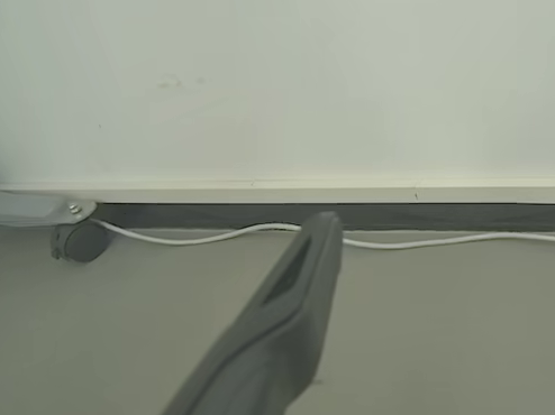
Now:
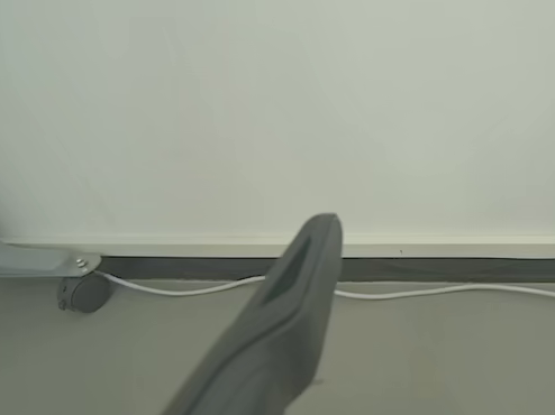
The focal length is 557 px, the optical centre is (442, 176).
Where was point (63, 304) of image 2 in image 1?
[57, 253]
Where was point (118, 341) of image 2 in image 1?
[114, 292]
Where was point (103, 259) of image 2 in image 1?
[99, 206]
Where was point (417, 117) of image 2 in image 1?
[435, 38]
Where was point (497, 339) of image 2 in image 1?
[524, 292]
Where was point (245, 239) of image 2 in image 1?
[249, 183]
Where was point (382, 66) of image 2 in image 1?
out of view
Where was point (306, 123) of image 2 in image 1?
[309, 49]
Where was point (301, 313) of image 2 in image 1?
on the gripper
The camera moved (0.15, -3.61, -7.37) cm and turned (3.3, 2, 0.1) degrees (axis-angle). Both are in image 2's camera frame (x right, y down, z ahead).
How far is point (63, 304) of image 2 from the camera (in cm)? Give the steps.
In image 1: (57, 253)
Lens distortion: small
Corrected for the turn = (57, 253) rotated by (-3.3, -2, -0.1) degrees = (24, 289)
Disparity in x = 24 - 63 = -39 px
Pixels from centre = 24 - 442 = -418 px
Depth = (focal length · move right - pixels from centre · move ahead) / disparity = (557 · 0.15 - (-418) · (-7.37)) / (-39) = (83.55 - 3080.66) / (-39) = -2997.11 / (-39) = 76.8 cm
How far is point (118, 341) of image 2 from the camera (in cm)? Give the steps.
In image 1: (114, 292)
Lens distortion: small
Corrected for the turn = (114, 292) rotated by (-3.3, -2, -0.1) degrees = (83, 329)
Disparity in x = 83 - 118 = -35 px
Pixels from centre = 83 - 442 = -359 px
Depth = (focal length · move right - pixels from centre · move ahead) / disparity = (557 · 0.15 - (-359) · (-7.37)) / (-35) = (83.55 - 2645.83) / (-35) = -2562.28 / (-35) = 73.2 cm
